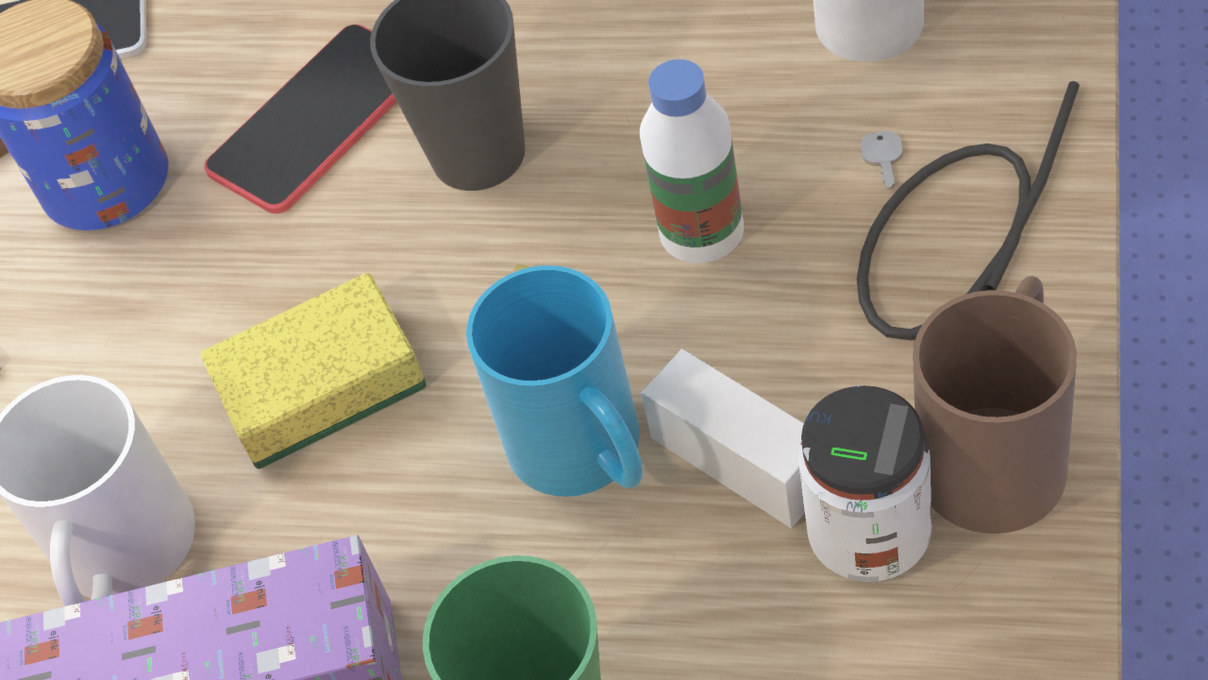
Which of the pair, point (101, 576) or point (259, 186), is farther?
point (259, 186)

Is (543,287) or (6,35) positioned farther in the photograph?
(6,35)

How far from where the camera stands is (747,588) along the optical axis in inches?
40.62

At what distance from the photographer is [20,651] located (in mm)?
990

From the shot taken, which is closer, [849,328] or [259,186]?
[849,328]

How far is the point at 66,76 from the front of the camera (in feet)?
3.755

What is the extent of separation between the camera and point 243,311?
1.189 m

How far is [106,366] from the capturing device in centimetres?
118.0

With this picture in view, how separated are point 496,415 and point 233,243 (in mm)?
267

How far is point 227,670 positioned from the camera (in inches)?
38.05

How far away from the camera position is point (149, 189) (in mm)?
1237

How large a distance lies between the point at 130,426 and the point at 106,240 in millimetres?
248

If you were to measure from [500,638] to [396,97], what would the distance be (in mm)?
346

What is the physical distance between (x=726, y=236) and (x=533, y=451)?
0.188 metres

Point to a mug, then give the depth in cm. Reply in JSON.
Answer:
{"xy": [106, 518], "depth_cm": 102.4}

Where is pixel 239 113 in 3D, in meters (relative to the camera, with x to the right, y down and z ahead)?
(-0.236, -0.146, 1.285)

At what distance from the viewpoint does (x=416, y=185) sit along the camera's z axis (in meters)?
1.227

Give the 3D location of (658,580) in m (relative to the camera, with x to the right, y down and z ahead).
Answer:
(0.028, 0.126, 1.042)
